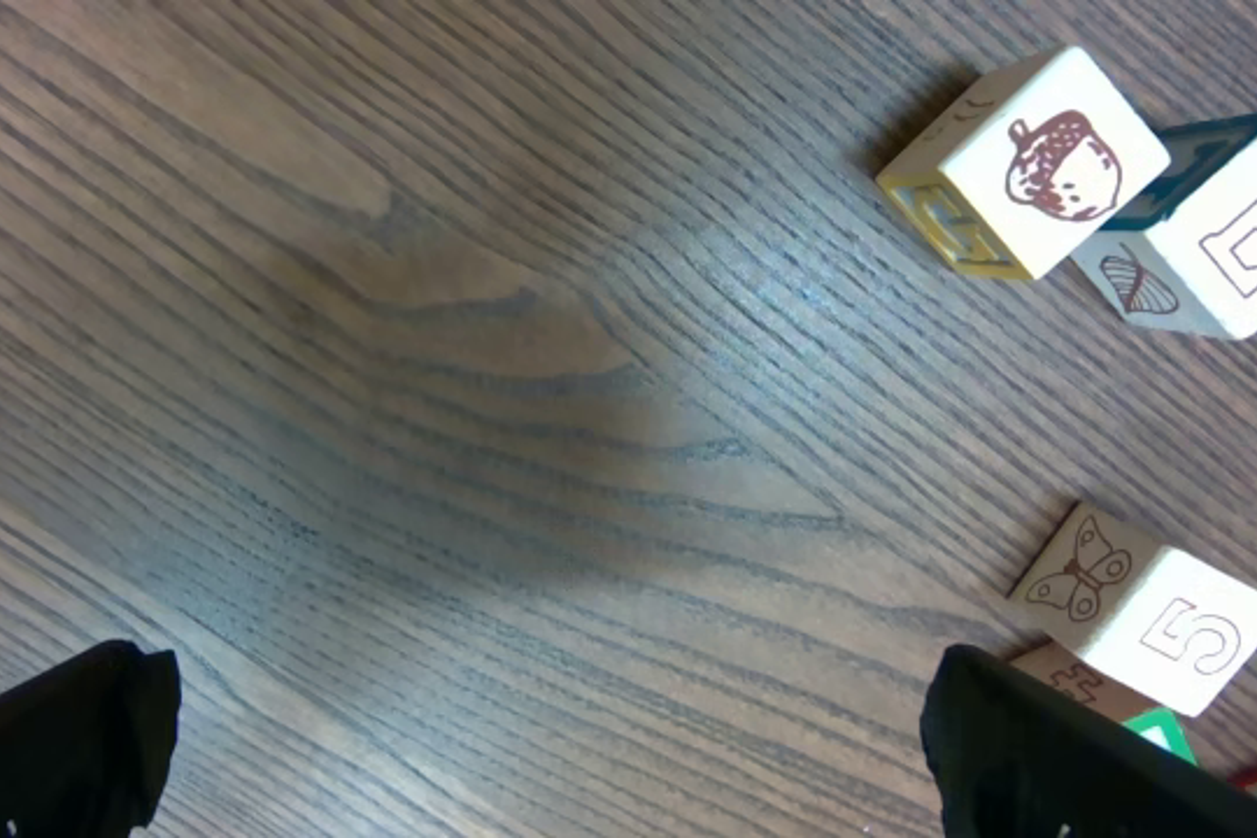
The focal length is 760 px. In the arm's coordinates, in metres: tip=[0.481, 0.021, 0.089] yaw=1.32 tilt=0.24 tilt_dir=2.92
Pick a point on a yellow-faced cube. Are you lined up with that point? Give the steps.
Yellow-faced cube: pixel (1039, 154)
Going straight down, the gripper lands at: (523, 477)
Gap right in the picture ~ 0.094 m
Gap up in the picture ~ 0.073 m
Picture right, in the arm's axes = (cos(yaw), sin(yaw)) = (cos(1.32), sin(1.32)) = (0.248, 0.969)
Picture up, in the arm's axes = (-sin(yaw), cos(yaw)) = (-0.969, 0.248)
Move = gap right * picture right + gap up * picture up = 0.094 * (0.248, 0.969) + 0.073 * (-0.969, 0.248) = (-0.047, 0.109) m
New position = tip + move = (0.481, 0.021) + (-0.047, 0.109) = (0.434, 0.130) m
Distance to move = sqrt((-0.047)**2 + 0.109**2) = 0.119 m
Lined up (within 0.02 m)? 0.119 >= 0.02, so no
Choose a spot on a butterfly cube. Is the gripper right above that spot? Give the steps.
Butterfly cube: pixel (1148, 613)
Going straight down, the gripper lands at: (523, 477)
Gap right in the picture ~ 0.133 m
Gap up in the picture ~ -0.019 m
Picture right, in the arm's axes = (cos(yaw), sin(yaw)) = (cos(1.32), sin(1.32)) = (0.248, 0.969)
Picture up, in the arm's axes = (-sin(yaw), cos(yaw)) = (-0.969, 0.248)
Move = gap right * picture right + gap up * picture up = 0.133 * (0.248, 0.969) + (-0.019) * (-0.969, 0.248) = (0.051, 0.124) m
New position = tip + move = (0.481, 0.021) + (0.051, 0.124) = (0.532, 0.145) m
Distance to move = sqrt(0.051**2 + 0.124**2) = 0.134 m
Lined up (within 0.02 m)? 0.134 >= 0.02, so no
